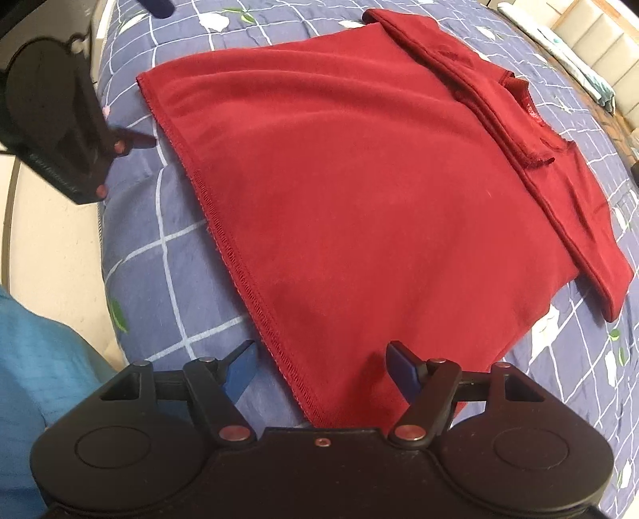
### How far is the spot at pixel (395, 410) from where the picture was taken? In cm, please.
Around 16.3 centimetres.

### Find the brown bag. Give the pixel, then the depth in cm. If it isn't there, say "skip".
skip

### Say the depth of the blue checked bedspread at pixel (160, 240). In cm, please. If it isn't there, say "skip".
Around 17.9 centimetres.

